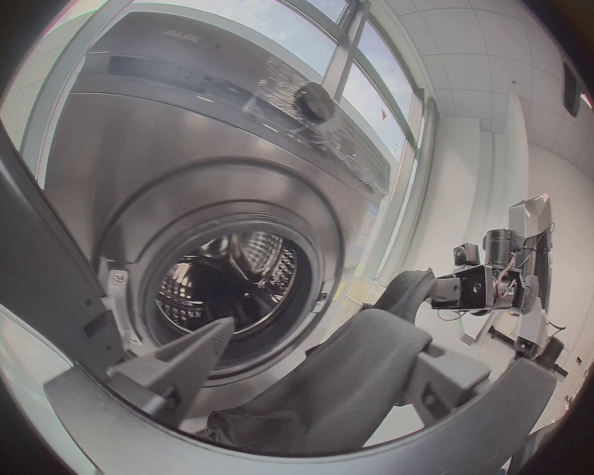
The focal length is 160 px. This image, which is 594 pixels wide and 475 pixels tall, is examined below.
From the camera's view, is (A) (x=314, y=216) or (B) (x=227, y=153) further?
(A) (x=314, y=216)

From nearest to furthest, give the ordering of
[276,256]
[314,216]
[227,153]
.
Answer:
[227,153], [314,216], [276,256]

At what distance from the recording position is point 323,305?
15.32 inches

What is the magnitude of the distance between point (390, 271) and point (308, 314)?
194.7cm

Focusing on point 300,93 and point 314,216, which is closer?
point 300,93

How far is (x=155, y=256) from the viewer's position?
144 mm

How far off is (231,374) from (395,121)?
7.774ft

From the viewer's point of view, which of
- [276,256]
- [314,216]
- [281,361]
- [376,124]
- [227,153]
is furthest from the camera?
[376,124]

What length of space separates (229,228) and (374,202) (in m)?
0.317

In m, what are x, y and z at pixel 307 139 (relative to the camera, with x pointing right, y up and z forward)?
(0.015, 0.131, 0.194)

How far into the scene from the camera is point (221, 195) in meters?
0.174

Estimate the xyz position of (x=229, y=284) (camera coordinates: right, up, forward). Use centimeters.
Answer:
(-23.8, -16.5, 52.8)

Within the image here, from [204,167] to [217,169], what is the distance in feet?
0.050

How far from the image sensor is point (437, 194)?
1687 millimetres

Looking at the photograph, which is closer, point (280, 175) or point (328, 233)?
point (280, 175)

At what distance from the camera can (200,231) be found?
0.166 metres

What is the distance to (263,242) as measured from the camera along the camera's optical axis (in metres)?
0.590

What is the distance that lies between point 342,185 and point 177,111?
252 millimetres

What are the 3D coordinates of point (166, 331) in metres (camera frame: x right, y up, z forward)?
(-0.216, -0.156, 0.194)

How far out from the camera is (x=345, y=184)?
269 mm

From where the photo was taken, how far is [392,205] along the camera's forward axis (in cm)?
178.7

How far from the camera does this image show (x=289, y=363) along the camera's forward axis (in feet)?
1.248

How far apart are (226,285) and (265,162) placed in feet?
1.561
